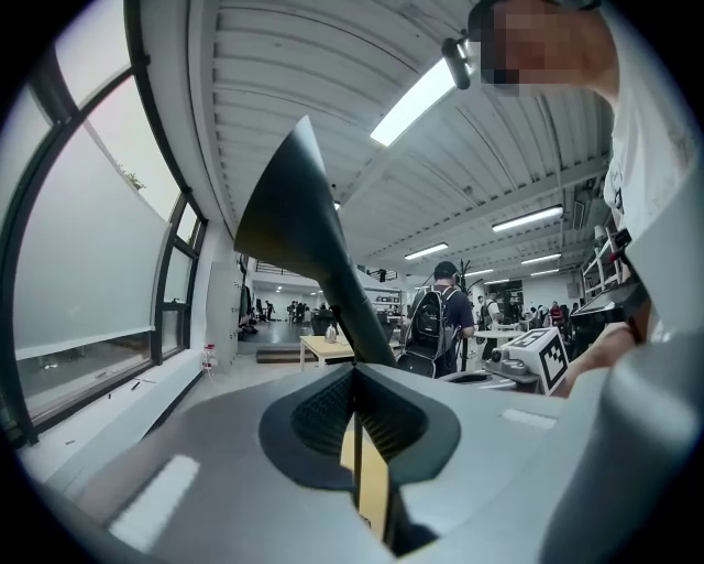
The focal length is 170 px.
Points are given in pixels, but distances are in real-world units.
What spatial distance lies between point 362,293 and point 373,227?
343.1 centimetres

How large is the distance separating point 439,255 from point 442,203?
89.36 inches

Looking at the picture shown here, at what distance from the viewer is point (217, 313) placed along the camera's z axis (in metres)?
2.211

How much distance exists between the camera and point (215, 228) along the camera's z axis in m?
2.374

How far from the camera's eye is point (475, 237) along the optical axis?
3.334 metres

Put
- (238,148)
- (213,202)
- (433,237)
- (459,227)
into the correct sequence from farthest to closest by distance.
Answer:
(433,237) → (459,227) → (213,202) → (238,148)

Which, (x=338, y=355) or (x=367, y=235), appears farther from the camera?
(x=367, y=235)

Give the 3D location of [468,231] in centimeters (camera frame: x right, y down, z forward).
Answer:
(255.4, -108.1, 312.8)

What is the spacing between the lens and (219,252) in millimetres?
2604

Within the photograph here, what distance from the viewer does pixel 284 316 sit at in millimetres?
5110

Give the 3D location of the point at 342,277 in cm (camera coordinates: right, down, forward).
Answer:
(-0.9, -0.4, 16.6)

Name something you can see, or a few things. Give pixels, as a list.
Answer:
- backpack (440, 325)

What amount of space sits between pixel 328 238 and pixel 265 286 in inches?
220.84

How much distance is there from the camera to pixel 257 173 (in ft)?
6.005

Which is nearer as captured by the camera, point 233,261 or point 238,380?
point 238,380

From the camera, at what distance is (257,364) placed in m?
2.846

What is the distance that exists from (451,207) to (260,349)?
4790 mm

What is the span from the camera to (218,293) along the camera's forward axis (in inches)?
89.26
